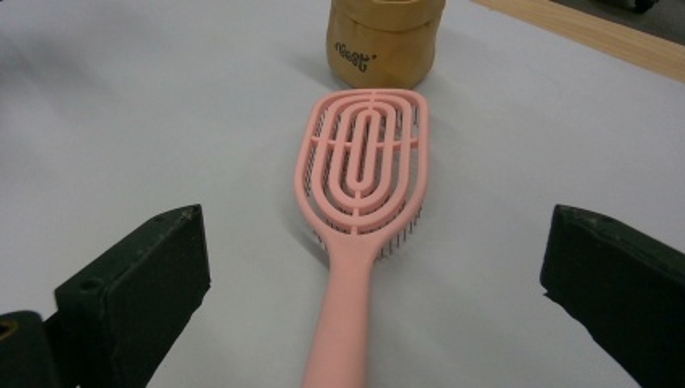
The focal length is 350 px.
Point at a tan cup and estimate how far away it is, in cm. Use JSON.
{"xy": [382, 34], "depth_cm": 22.5}
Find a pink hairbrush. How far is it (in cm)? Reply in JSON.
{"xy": [362, 157], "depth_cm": 20.1}
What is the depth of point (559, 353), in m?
0.165
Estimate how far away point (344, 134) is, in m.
0.206
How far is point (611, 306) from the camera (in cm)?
7.0
